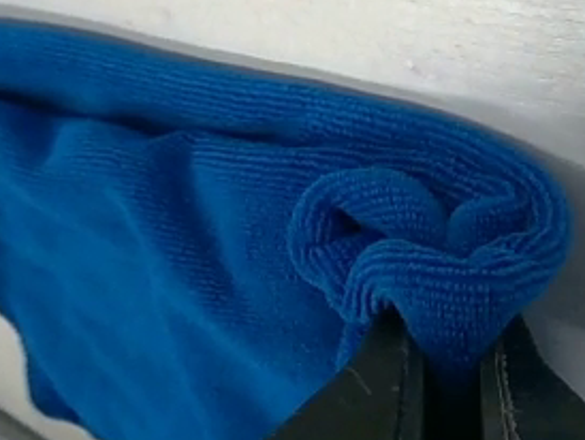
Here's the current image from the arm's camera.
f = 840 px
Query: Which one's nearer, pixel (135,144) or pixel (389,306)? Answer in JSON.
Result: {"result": "pixel (389,306)"}
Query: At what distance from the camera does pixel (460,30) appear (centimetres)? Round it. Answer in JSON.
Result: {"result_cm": 13}
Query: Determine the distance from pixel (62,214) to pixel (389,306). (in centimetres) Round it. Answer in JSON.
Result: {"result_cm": 12}
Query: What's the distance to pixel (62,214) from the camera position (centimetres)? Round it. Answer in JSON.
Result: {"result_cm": 23}
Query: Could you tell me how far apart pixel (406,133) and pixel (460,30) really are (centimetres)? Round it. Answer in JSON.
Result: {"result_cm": 2}
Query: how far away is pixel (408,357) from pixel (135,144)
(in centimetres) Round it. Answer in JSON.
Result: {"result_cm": 10}
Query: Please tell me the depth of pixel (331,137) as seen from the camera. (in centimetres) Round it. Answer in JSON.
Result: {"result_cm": 16}
